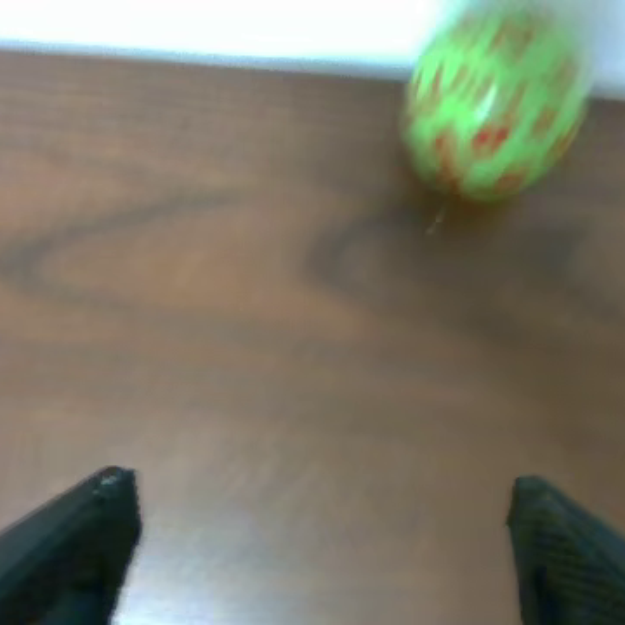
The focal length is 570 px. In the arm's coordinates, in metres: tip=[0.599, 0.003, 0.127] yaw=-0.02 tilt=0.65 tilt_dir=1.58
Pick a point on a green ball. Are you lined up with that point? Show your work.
Green ball: pixel (495, 94)
Spot straight below the gripper: (326, 468)
Offset right in the picture ≈ 0.056 m
Offset up in the picture ≈ 0.124 m
Picture right, in the arm's axes = (cos(yaw), sin(yaw)) = (cos(-0.02), sin(-0.02)) = (1.000, -0.020)
Picture up, in the arm's axes = (-sin(yaw), cos(yaw)) = (0.020, 1.000)
Move = offset right × picture right + offset up × picture up = 0.056 × (1.000, -0.020) + 0.124 × (0.020, 1.000) = (0.058, 0.123) m
Goal = tip + move = (0.599, 0.003) + (0.058, 0.123) = (0.657, 0.126) m
Distance to move = √(0.058² + 0.123²) = 0.136 m
Lined up (within 0.02 m)? 0.136 ≥ 0.02, so no
